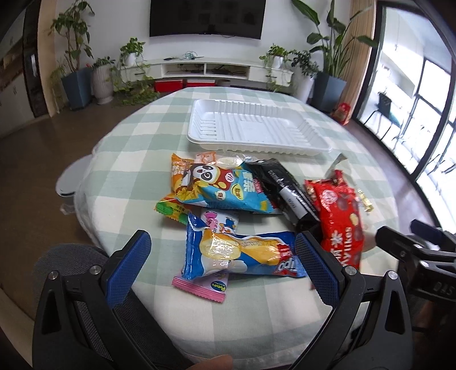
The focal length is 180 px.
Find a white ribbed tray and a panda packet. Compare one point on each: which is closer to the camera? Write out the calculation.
White ribbed tray: at (221, 125), depth ≈ 33.7 cm
Panda packet: at (197, 184), depth ≈ 16.9 cm
Comparison: 16.9 < 33.7
Closer to the camera: panda packet
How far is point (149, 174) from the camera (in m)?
0.225
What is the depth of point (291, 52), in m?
2.044
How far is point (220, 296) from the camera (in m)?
0.128
